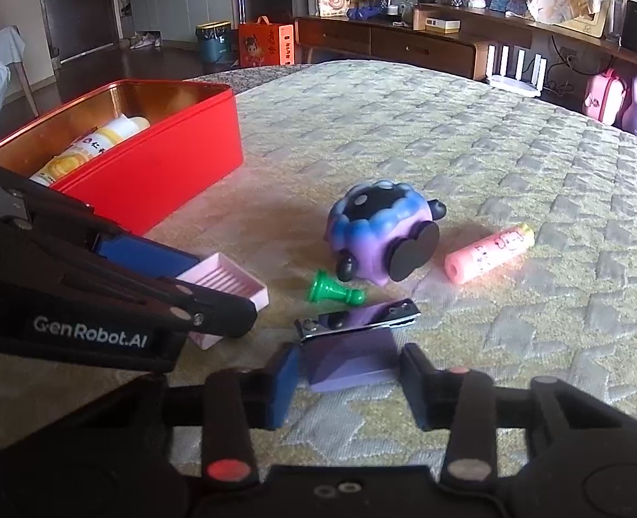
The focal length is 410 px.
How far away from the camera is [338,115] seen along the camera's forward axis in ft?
1.28

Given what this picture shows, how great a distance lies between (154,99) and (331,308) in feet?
0.93

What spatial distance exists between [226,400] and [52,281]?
5.2cm

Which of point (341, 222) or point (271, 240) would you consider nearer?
point (341, 222)

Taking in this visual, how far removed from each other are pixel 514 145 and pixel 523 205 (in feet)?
0.34

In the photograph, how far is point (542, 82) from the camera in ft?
4.61

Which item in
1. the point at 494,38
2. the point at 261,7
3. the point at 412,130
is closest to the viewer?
the point at 412,130

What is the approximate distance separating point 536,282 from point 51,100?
144.46 inches

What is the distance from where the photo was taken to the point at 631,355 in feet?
0.51

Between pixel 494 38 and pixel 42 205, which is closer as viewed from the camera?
pixel 42 205

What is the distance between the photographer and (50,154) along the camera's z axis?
12.89 inches

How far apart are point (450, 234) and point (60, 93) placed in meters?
3.69

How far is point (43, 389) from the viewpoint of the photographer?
0.16 metres

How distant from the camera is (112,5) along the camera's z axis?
4037 millimetres

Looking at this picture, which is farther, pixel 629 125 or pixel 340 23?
pixel 340 23

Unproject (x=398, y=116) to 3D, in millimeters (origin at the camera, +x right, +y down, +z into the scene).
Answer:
(78, -142, 384)

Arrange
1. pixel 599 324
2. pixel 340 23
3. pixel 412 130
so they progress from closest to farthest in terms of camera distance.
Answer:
pixel 599 324, pixel 412 130, pixel 340 23

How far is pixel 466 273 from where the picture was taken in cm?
19.7

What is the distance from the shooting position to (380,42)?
5.787 feet

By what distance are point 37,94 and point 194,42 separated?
1642 mm

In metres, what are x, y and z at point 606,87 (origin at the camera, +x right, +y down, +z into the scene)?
(1.023, -0.626, 1.106)

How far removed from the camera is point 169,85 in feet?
1.06

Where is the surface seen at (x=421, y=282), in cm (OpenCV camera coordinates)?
(5.3, 1.2, 20.6)
